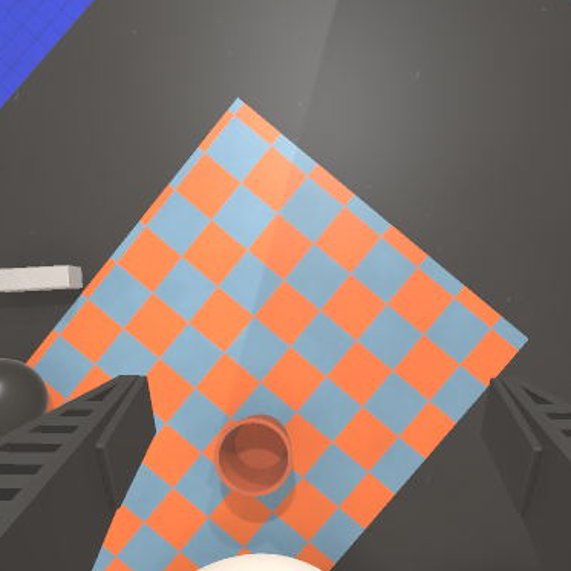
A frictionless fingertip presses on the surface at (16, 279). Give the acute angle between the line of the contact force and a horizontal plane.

90 degrees

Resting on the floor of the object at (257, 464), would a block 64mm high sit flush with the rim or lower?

no

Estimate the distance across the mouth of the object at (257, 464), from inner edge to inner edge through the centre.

43mm

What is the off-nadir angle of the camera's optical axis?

6 degrees

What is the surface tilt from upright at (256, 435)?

90 degrees

